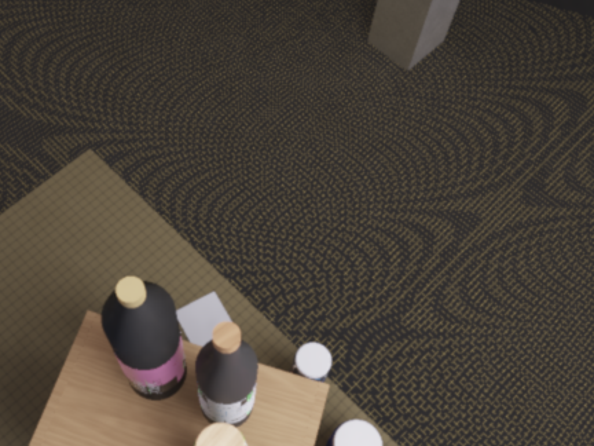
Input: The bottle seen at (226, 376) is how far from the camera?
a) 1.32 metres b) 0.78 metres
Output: b
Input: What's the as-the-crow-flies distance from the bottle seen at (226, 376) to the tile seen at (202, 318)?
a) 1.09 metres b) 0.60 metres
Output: b
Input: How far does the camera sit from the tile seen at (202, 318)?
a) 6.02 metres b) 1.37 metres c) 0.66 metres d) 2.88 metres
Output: b
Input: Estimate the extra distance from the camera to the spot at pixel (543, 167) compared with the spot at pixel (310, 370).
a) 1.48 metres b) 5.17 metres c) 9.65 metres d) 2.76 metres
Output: a
